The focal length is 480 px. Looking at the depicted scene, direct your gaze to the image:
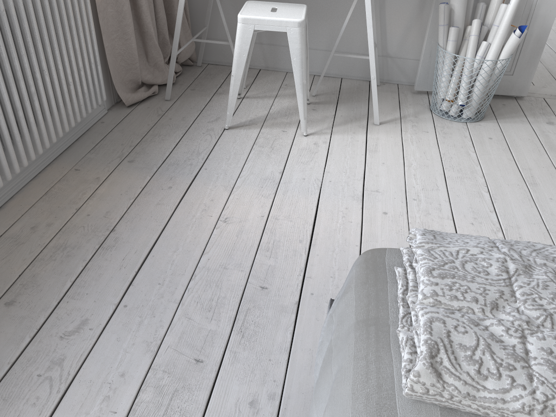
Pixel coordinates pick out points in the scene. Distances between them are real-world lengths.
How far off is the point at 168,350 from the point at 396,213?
1.01 meters

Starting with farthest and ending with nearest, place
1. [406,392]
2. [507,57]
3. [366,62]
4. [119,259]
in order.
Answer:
[366,62] > [507,57] > [119,259] > [406,392]

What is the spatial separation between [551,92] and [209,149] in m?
2.19

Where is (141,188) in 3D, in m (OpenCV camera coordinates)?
(-0.54, -0.07, 1.91)

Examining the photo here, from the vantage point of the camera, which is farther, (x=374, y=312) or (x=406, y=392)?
(x=374, y=312)

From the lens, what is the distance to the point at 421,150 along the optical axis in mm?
2288

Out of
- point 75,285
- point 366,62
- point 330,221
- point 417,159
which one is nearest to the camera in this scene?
point 75,285

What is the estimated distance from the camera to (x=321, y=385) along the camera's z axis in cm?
72

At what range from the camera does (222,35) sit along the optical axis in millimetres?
3018

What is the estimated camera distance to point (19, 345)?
1284 millimetres

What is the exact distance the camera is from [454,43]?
2471 millimetres

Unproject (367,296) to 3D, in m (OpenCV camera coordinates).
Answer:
(0.14, 0.14, 0.77)

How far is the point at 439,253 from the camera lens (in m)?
0.76

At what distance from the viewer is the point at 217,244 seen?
1658 millimetres

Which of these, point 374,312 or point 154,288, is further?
point 154,288

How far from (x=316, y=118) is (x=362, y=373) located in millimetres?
1999

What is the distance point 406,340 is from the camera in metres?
0.67

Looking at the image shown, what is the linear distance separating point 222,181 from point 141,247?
493 millimetres

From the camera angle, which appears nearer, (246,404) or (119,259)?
(246,404)

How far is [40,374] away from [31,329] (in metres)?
0.17

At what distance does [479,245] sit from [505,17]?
2017 millimetres

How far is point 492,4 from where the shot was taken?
8.12ft

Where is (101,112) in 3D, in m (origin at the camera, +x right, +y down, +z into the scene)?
(-0.89, -0.48, 2.43)
